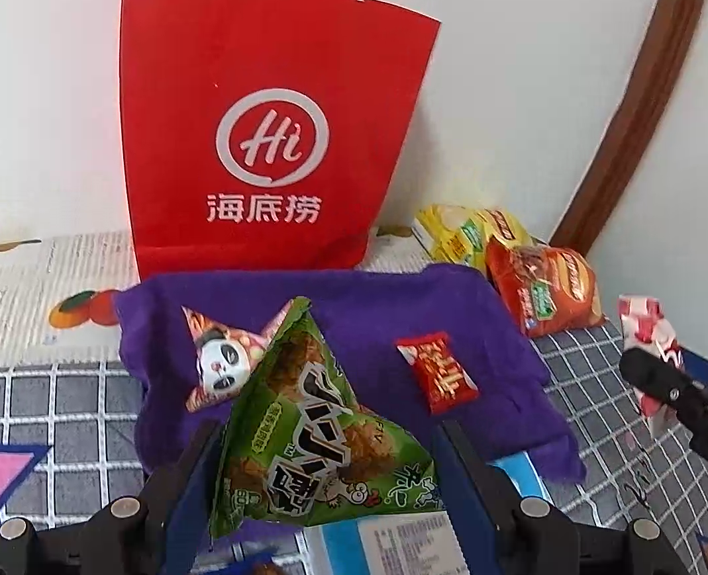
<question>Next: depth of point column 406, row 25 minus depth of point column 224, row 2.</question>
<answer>about 50 mm</answer>
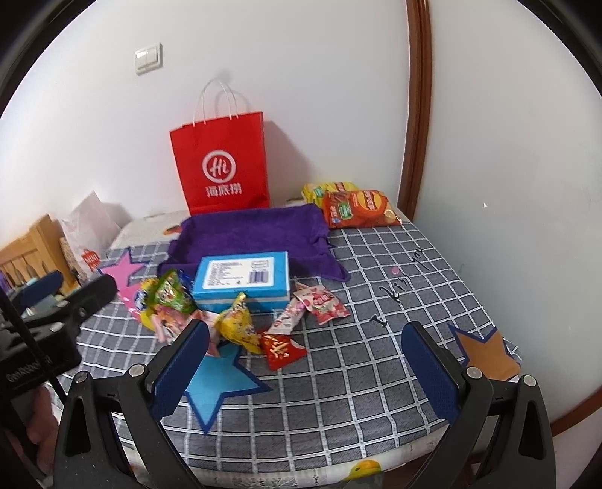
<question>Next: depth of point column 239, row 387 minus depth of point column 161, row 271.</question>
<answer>about -144 mm</answer>
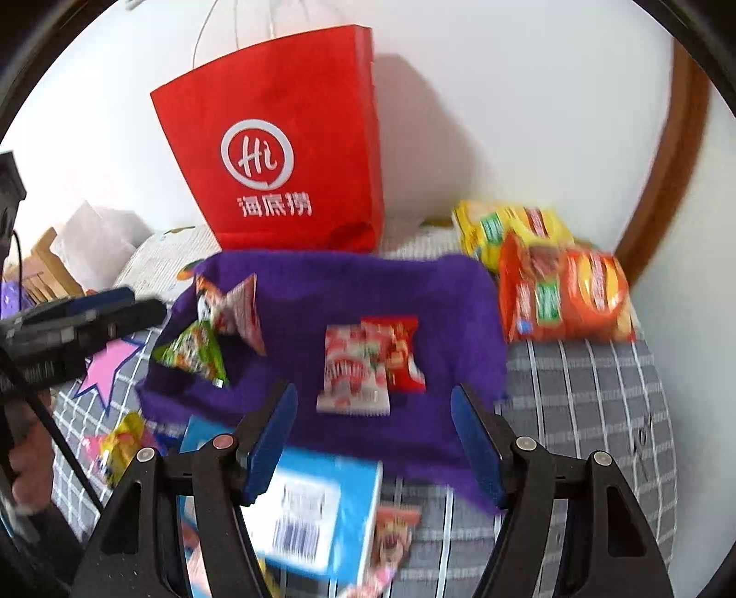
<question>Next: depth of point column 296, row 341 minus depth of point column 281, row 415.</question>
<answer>about 188 mm</answer>
